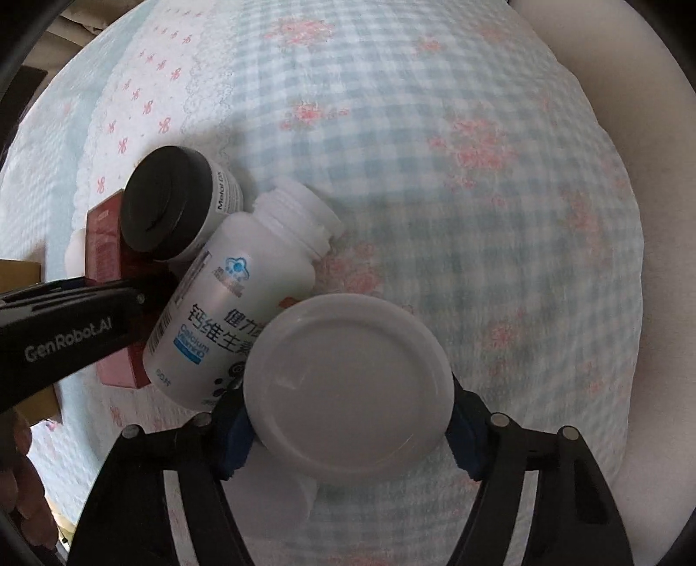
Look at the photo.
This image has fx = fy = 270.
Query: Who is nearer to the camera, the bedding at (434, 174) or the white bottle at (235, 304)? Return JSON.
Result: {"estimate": "white bottle"}
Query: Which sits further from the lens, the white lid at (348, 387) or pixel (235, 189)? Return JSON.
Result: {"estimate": "pixel (235, 189)"}
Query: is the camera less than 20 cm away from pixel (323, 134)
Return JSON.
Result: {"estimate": true}
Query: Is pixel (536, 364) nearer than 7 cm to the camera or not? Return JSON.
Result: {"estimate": false}
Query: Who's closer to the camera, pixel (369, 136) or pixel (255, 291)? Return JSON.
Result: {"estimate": "pixel (255, 291)"}
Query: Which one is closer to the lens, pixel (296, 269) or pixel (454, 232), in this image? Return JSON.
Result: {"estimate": "pixel (296, 269)"}
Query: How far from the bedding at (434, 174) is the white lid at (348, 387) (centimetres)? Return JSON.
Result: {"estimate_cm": 10.8}
